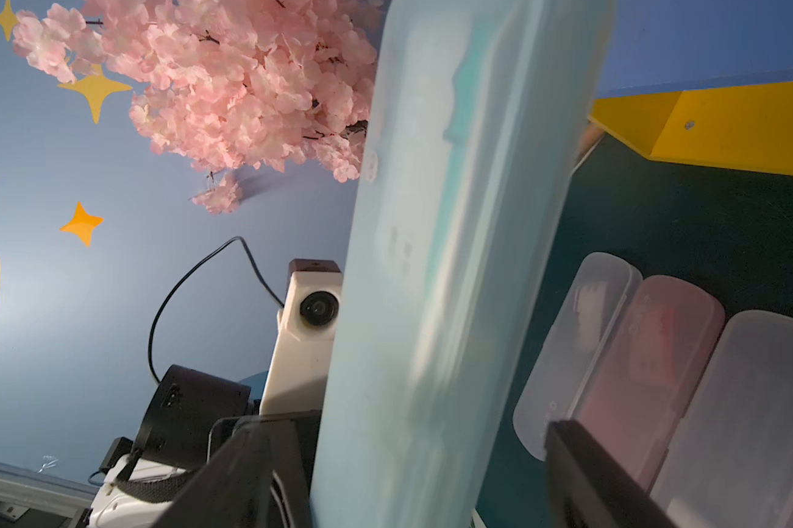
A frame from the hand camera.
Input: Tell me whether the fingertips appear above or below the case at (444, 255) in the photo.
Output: Below.
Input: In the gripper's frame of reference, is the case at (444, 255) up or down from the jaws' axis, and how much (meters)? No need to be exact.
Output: 0.04 meters up.
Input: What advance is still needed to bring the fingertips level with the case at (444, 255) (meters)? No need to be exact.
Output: ~0.01 meters.
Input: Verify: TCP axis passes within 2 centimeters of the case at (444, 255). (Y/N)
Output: N.
